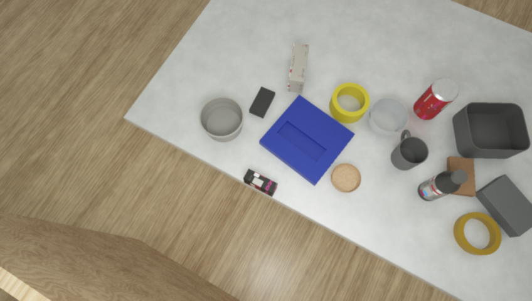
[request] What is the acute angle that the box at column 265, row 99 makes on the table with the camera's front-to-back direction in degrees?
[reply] roughly 25 degrees
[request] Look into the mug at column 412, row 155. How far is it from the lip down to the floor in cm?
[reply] roughly 6.8cm
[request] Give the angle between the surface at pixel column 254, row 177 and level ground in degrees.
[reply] roughly 0 degrees
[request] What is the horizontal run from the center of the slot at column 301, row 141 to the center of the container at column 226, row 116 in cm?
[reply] roughly 21.8cm
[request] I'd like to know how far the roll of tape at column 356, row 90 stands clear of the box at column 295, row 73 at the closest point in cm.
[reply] roughly 8.1cm
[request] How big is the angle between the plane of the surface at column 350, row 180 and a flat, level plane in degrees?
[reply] roughly 0 degrees
